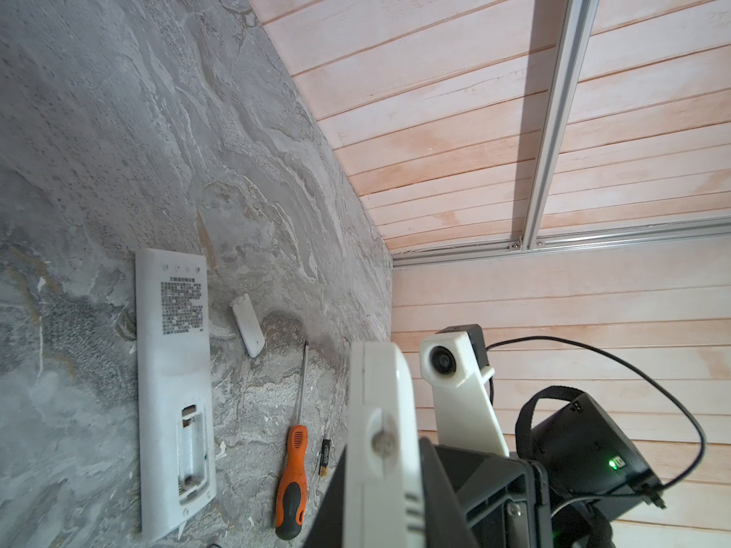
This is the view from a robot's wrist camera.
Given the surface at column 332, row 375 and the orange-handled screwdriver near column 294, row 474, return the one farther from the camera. The surface at column 332, row 375.
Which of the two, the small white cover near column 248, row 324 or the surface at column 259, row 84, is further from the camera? The surface at column 259, row 84.
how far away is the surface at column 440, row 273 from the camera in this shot 89.7 cm.
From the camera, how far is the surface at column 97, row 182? 21.1 cm.
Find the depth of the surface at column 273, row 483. 33.6 cm.
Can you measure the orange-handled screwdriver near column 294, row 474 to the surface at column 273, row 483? 2.3 cm.
